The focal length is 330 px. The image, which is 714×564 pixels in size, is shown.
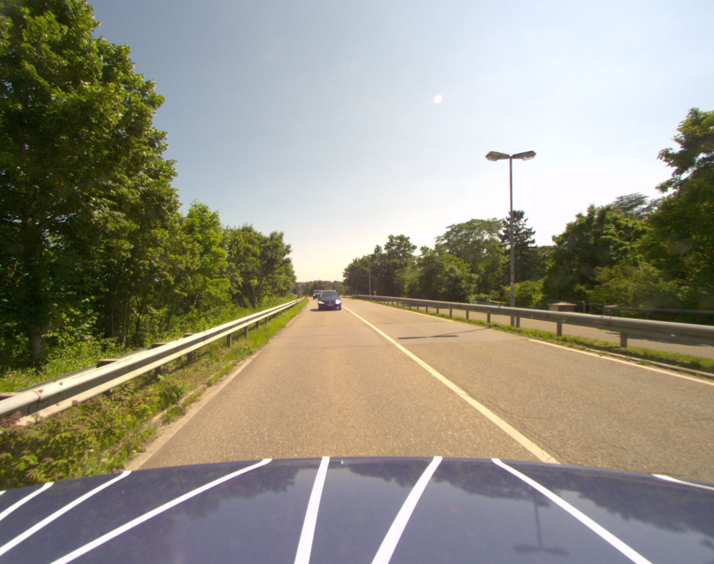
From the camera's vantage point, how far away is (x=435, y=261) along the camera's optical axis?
3597cm

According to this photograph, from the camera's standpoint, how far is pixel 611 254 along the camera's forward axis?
2062 cm

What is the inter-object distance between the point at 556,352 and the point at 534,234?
83446 millimetres

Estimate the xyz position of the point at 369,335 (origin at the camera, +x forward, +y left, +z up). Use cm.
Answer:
(1281, -42, -207)

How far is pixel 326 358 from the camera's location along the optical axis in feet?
28.1

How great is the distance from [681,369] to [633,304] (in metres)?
7.72

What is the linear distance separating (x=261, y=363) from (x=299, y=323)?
30.0 feet

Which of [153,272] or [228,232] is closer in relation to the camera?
[153,272]

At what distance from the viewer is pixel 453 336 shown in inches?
485

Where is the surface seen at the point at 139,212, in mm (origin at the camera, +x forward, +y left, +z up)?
(9272, 6474, 2061)

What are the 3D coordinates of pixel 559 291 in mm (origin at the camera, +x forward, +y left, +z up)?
(21940, -12409, -633)

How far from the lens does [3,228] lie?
6.62m

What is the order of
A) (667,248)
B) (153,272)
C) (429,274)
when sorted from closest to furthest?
(153,272), (667,248), (429,274)

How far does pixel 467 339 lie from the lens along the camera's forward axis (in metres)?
11.5

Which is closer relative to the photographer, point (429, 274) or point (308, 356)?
point (308, 356)

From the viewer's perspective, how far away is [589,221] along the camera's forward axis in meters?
22.3

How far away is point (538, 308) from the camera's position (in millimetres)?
25287

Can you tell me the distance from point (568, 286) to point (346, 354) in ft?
57.7

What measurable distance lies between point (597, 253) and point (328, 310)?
57.4 ft

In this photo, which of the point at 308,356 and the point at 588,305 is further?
the point at 588,305

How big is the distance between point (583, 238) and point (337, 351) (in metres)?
19.6

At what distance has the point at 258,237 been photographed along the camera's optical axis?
3228cm

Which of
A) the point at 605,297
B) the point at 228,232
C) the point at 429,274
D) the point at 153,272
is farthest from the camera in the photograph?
the point at 429,274
